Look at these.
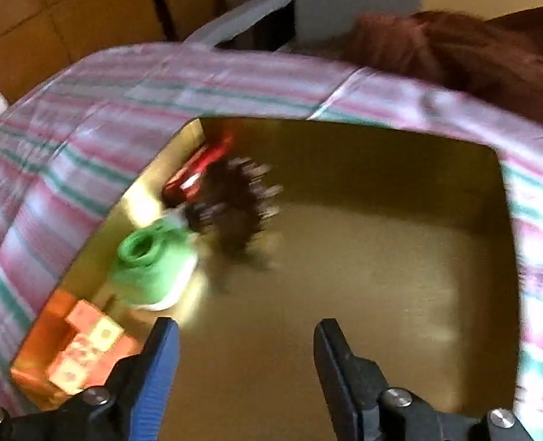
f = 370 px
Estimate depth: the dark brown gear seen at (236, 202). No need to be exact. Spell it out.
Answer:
Twenty-five centimetres
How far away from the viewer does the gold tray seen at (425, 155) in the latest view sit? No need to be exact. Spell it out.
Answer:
Twenty-seven centimetres
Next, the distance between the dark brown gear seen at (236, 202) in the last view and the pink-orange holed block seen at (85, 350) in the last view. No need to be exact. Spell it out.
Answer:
Fourteen centimetres
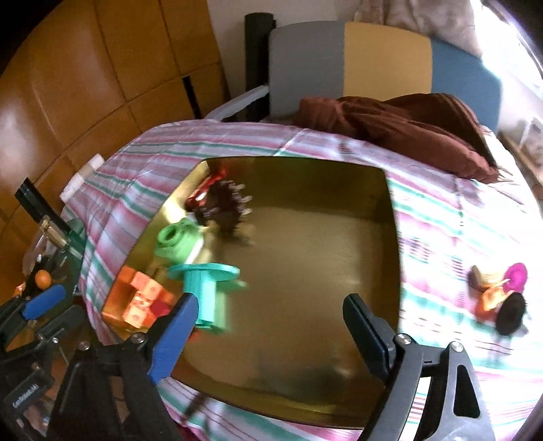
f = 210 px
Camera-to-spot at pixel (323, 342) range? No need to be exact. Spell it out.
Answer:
Seventeen centimetres
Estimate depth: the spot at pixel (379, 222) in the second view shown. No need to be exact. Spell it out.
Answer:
Twenty-four centimetres
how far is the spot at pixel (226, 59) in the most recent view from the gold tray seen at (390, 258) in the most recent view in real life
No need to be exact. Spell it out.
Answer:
One hundred fifty-five centimetres
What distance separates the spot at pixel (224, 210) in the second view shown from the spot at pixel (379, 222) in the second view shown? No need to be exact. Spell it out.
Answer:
Nineteen centimetres
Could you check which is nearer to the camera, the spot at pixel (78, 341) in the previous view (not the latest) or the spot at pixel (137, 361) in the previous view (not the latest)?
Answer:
The spot at pixel (137, 361) in the previous view (not the latest)
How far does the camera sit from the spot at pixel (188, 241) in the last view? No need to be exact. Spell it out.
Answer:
Twenty-two centimetres
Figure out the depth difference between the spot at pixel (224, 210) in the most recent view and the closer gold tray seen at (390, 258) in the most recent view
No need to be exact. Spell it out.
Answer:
Six centimetres
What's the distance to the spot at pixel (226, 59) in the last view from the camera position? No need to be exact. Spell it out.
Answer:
One hundred two centimetres
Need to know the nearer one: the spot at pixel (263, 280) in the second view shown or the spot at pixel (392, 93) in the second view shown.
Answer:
The spot at pixel (263, 280) in the second view shown
